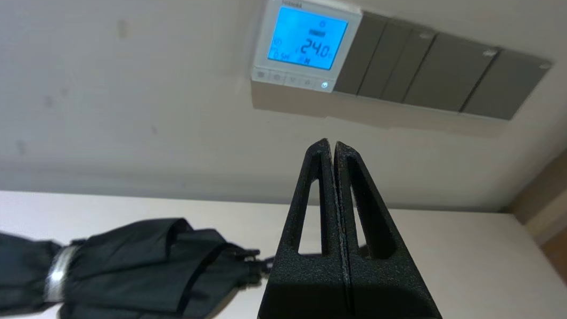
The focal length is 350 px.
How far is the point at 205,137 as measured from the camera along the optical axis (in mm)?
395

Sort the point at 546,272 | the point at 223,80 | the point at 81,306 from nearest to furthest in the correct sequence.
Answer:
the point at 81,306
the point at 223,80
the point at 546,272

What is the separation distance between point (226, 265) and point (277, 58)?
7.76 inches

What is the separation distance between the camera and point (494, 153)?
485 millimetres

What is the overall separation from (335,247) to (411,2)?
306 mm

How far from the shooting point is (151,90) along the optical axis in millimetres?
345

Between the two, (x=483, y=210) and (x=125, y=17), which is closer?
(x=125, y=17)

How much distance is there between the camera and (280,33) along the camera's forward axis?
1.009 ft

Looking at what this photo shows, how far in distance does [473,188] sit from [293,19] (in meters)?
0.416

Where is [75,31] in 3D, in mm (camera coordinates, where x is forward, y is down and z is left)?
(297, -106, 172)

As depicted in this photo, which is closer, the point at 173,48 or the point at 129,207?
the point at 173,48

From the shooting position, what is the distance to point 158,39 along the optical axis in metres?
0.312

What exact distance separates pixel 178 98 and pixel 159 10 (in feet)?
0.287

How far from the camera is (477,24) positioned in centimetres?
34.1

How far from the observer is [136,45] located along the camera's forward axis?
312mm

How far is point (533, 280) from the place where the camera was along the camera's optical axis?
0.469 m

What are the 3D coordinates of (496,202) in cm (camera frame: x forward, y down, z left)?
(57.6, 7.4, -37.2)

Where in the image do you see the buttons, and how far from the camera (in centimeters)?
(292, 79), 34.0 centimeters
